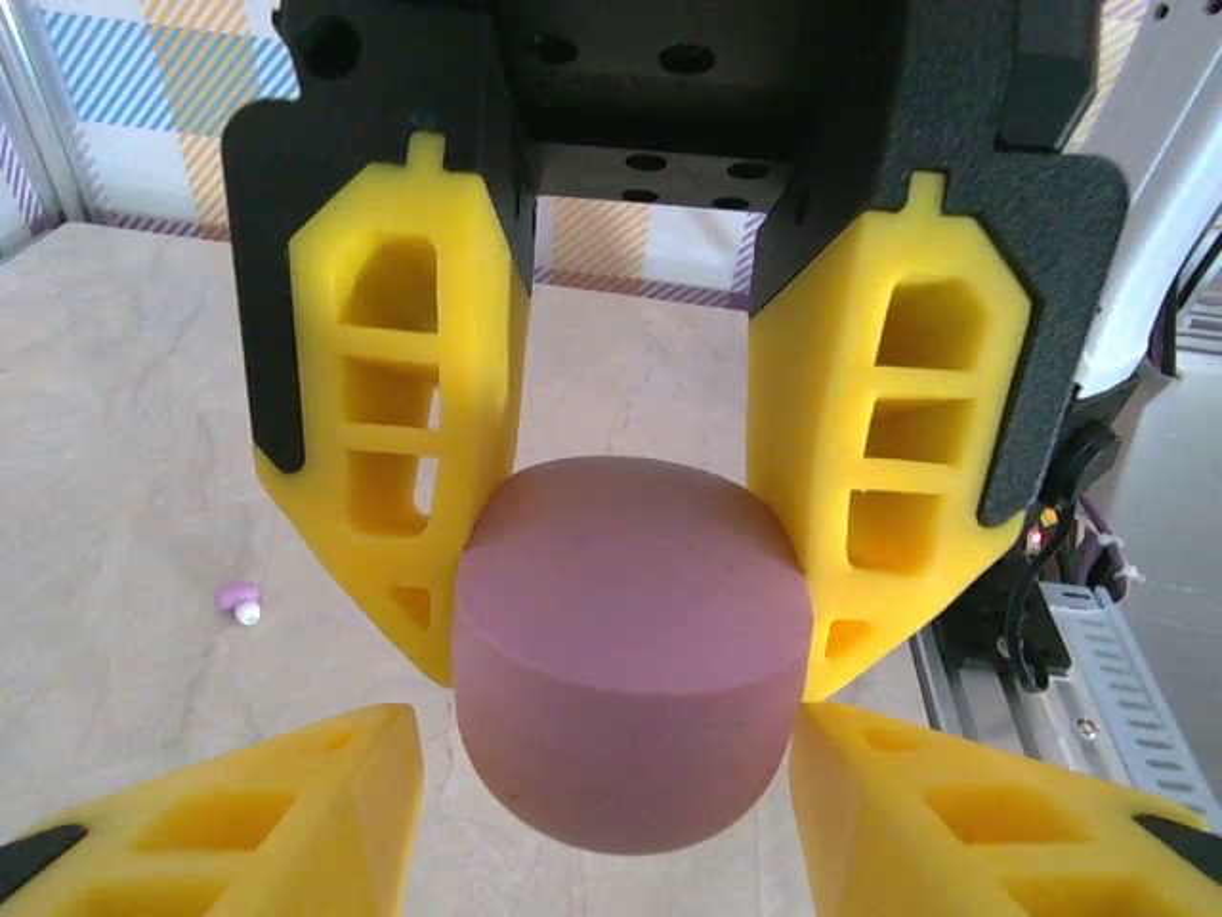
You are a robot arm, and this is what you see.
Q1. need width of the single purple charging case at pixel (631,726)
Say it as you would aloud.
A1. thirty-six millimetres

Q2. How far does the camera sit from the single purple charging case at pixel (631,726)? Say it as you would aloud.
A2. sixty-eight millimetres

